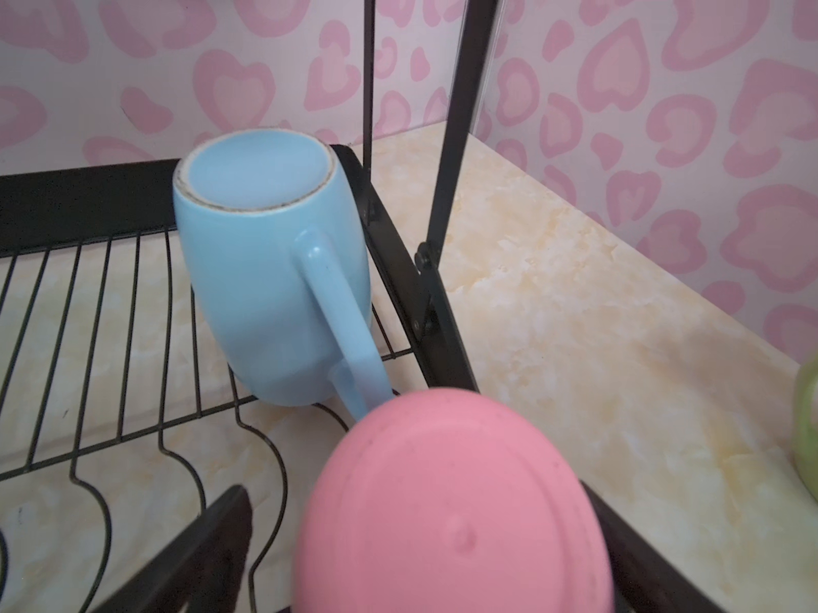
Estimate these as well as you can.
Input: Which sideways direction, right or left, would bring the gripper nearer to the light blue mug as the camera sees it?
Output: Left.
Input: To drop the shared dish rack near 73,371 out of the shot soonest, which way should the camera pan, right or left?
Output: Right.
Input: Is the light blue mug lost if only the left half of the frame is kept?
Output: No.
